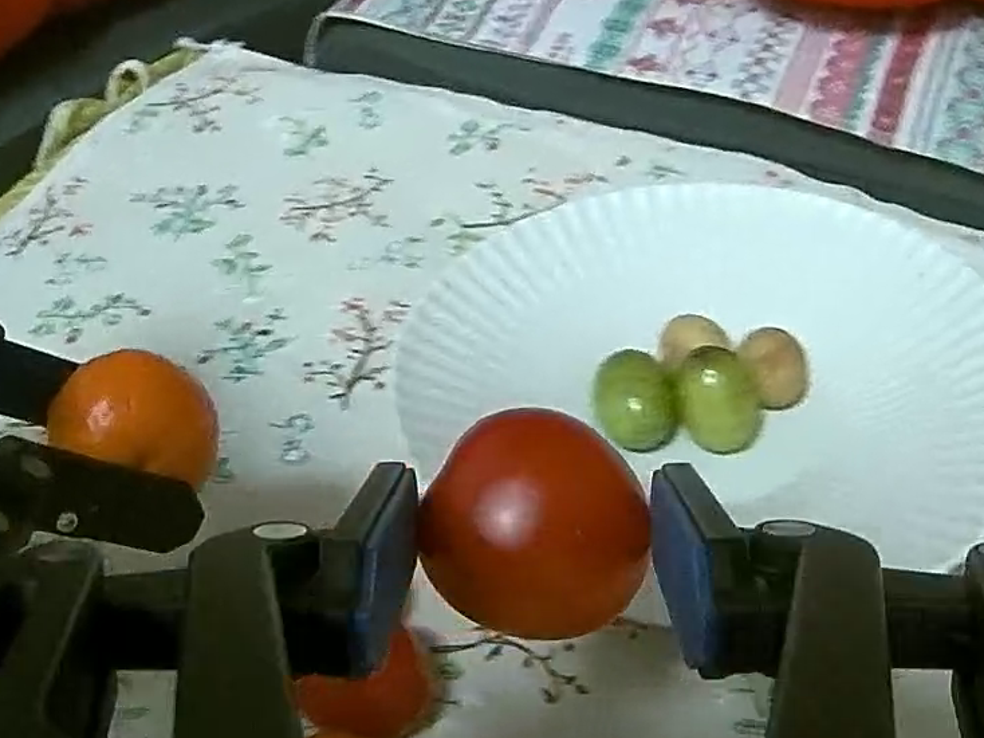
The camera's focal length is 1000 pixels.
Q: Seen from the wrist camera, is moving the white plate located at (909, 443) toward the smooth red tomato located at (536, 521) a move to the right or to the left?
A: left
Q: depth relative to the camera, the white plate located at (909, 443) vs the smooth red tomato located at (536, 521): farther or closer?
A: farther
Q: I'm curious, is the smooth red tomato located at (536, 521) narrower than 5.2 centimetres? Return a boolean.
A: true
